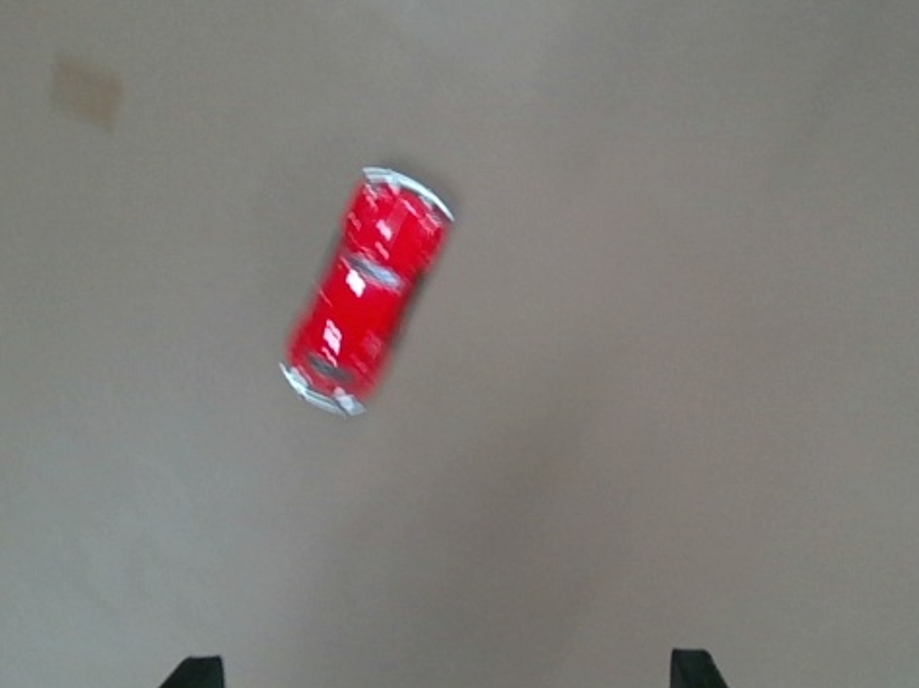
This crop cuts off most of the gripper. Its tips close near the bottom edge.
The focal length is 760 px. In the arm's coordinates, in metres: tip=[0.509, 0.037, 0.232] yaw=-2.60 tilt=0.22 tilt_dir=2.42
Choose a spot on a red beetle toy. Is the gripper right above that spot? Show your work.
Red beetle toy: at (397, 224)
Where the gripper would land: (447, 369)
Error right in the picture ≈ -0.021 m
Error up in the picture ≈ 0.076 m
Picture right, in the arm's axes = (cos(yaw), sin(yaw)) = (cos(-2.60), sin(-2.60)) = (-0.857, -0.516)
Picture up, in the arm's axes = (-sin(yaw), cos(yaw)) = (0.516, -0.857)
Move = error right * picture right + error up * picture up = -0.021 * (-0.857, -0.516) + 0.076 * (0.516, -0.857) = (0.057, -0.054) m
New position = tip + move = (0.509, 0.037) + (0.057, -0.054) = (0.566, -0.017) m
Distance to move = sqrt(0.057^2 + (-0.054)^2) = 0.079 m
Lined up (within 0.02 m)? 0.079 >= 0.02, so no
